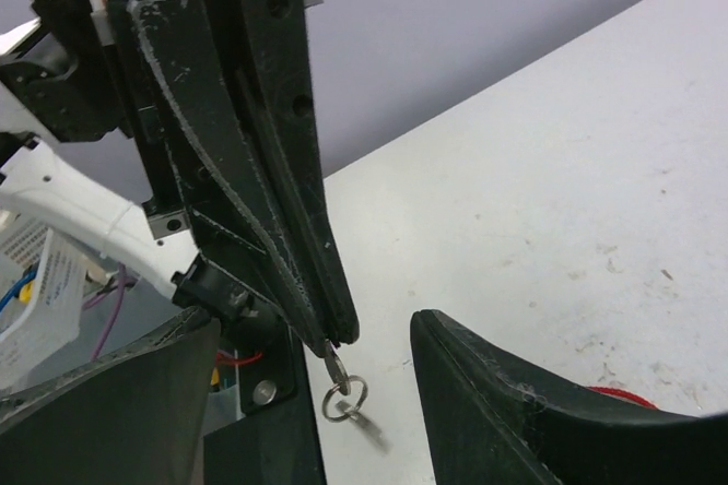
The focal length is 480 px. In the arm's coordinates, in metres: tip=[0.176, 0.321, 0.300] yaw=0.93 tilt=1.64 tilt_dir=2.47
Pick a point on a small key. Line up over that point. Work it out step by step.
Small key: at (361, 421)
Spot straight below the gripper: (320, 329)
Offset right in the picture ≈ -0.110 m (as if seen from straight overhead; perspective puts the point's pixel right of the landing spot)
Offset up in the picture ≈ 0.120 m (as if seen from straight overhead; perspective puts the point's pixel below the landing spot)
Picture right, in the arm's axes = (cos(yaw), sin(yaw)) = (cos(0.93), sin(0.93)) = (0.598, 0.802)
Picture up, in the arm's axes = (-sin(yaw), cos(yaw)) = (-0.802, 0.598)
Move = offset right × picture right + offset up × picture up = -0.110 × (0.598, 0.802) + 0.120 × (-0.802, 0.598) = (-0.162, -0.016) m
Target = tip + move = (0.176, 0.321) + (-0.162, -0.016) = (0.014, 0.305) m
Distance to move = √((-0.162)² + (-0.016)²) = 0.163 m
Lined up before the move (within 0.02 m)? 0.163 ≥ 0.02, so no
